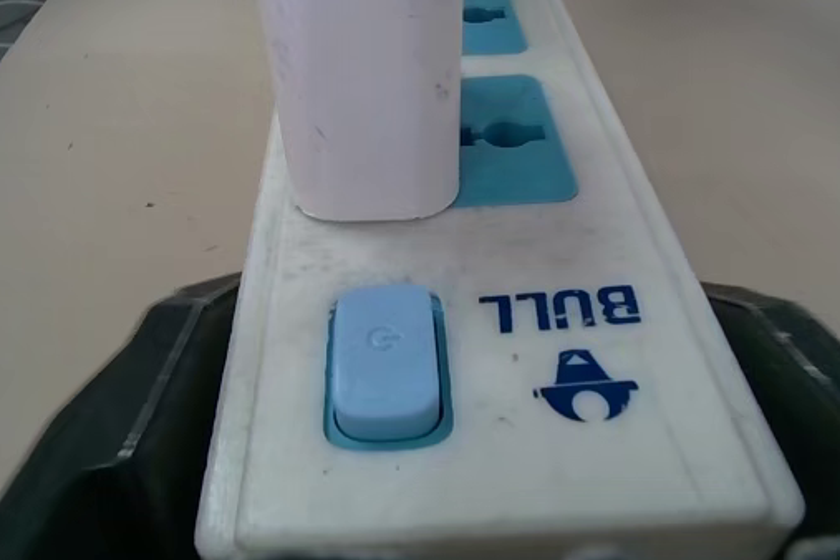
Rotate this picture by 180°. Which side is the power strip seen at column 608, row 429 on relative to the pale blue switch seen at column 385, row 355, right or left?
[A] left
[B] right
[A] left
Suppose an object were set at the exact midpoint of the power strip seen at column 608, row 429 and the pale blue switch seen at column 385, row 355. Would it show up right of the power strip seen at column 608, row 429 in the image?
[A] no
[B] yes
[A] no
